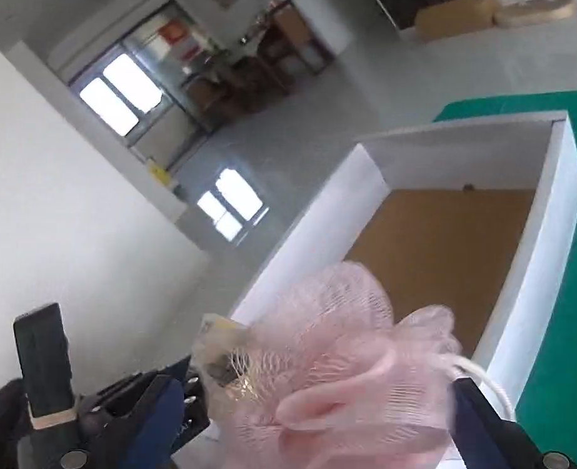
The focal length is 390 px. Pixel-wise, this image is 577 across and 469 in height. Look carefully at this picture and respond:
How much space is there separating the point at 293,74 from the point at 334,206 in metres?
3.96

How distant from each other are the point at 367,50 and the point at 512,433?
12.718ft

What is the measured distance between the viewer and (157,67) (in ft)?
15.58

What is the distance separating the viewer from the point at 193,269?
6.795ft

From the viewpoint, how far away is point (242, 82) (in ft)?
14.20

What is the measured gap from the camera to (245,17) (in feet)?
14.12

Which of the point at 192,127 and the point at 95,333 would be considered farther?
the point at 192,127

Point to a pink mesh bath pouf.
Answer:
[334,388]

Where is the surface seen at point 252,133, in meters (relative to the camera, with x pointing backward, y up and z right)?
(-3.713, 0.994, -0.353)

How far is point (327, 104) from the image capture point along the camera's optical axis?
115.25 inches

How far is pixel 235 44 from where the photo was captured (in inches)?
175.23

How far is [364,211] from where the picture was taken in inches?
22.15

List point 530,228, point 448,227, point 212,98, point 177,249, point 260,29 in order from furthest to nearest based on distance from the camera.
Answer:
point 212,98 → point 260,29 → point 177,249 → point 448,227 → point 530,228

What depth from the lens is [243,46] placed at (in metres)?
3.98

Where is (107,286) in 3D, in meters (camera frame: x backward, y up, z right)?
(-1.811, -0.241, -0.923)

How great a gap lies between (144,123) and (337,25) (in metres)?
2.71

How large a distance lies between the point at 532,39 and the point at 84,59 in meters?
4.88

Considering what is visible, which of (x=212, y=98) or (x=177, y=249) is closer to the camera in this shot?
(x=177, y=249)
